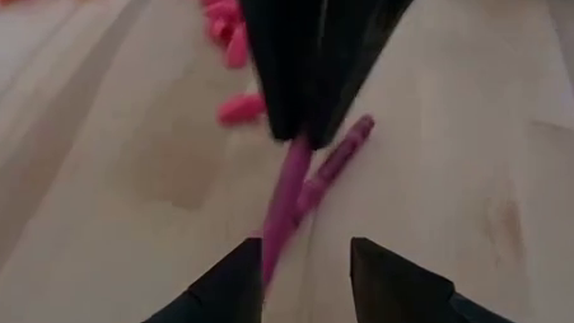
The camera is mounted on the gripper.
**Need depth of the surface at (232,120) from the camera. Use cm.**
approx. 20.5 cm

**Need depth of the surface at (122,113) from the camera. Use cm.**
approx. 20.1 cm

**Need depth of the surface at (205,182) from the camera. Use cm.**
approx. 18.0 cm

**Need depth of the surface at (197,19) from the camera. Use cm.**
approx. 25.5 cm

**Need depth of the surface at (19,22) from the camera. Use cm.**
approx. 23.8 cm

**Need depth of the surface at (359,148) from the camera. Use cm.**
approx. 20.1 cm

